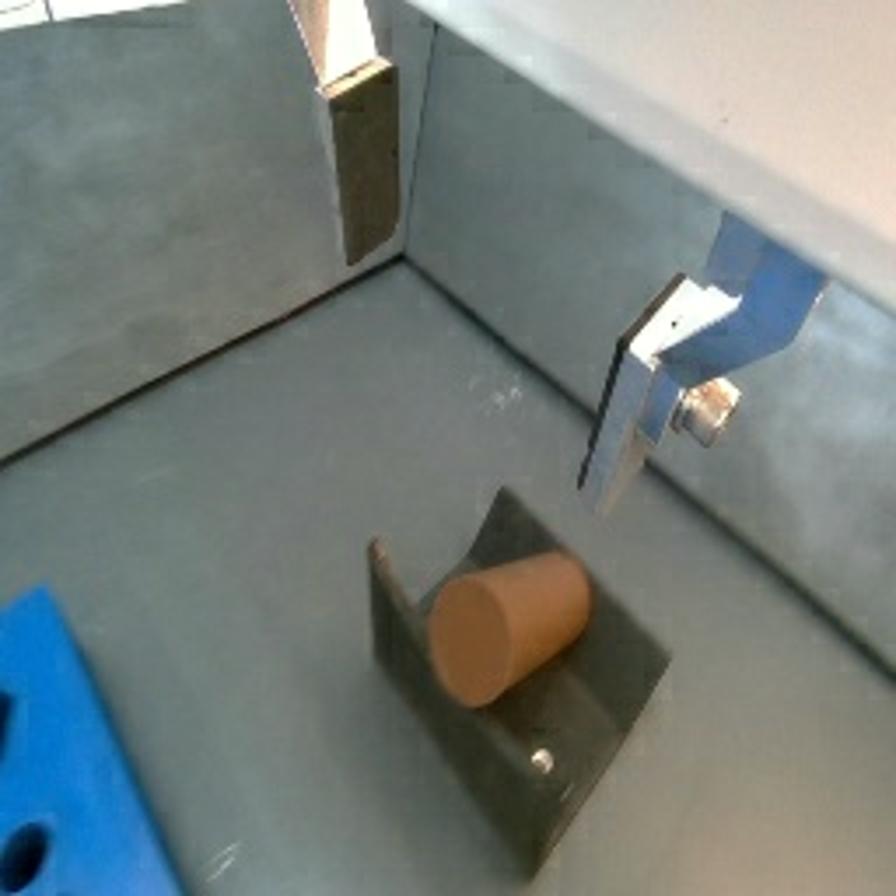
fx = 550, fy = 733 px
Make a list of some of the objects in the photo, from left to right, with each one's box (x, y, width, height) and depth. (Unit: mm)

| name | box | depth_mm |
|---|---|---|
| blue block with holes | [0, 588, 182, 308] | 211 |
| black curved holder | [368, 490, 300, 385] | 275 |
| brown cylinder | [427, 553, 165, 154] | 223 |

